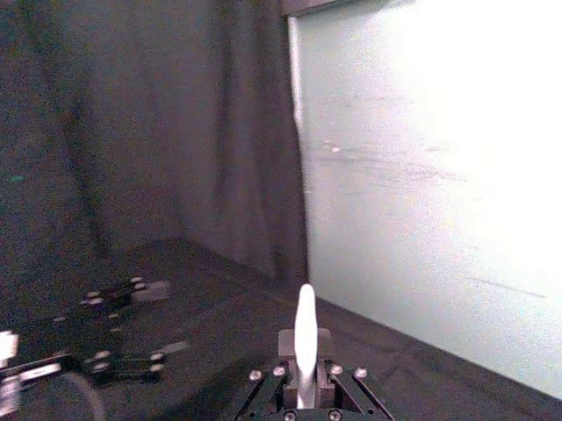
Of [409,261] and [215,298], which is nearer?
[215,298]

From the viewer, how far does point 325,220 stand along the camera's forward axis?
34.18 inches

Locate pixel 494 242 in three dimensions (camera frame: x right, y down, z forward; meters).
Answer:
(0.384, 0.056, 0.614)

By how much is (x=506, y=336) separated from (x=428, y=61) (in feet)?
1.733

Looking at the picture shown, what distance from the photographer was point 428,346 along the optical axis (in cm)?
41.7

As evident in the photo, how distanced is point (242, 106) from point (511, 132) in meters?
0.524

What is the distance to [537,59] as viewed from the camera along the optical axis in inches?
20.03

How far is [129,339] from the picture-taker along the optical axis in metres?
0.471

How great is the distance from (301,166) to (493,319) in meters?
0.509

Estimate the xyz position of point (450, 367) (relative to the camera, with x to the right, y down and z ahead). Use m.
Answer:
(0.190, 0.175, 0.382)

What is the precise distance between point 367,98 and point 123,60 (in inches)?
19.15

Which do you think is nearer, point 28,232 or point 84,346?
point 84,346

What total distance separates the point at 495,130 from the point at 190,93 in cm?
58.6

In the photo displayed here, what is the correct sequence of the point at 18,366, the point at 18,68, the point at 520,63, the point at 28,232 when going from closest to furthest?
the point at 18,366 < the point at 520,63 < the point at 18,68 < the point at 28,232

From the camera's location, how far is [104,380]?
0.900 ft

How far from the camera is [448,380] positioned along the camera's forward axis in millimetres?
368

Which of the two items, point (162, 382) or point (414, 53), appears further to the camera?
point (414, 53)

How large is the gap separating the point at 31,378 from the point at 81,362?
0.121 ft

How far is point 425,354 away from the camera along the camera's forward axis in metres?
0.404

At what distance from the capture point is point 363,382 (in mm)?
125

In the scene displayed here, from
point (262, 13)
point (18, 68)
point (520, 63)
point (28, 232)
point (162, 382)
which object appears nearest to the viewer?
point (162, 382)

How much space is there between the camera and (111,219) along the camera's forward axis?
0.726 metres

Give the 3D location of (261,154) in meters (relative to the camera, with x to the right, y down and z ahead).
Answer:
(-0.045, -0.135, 0.827)
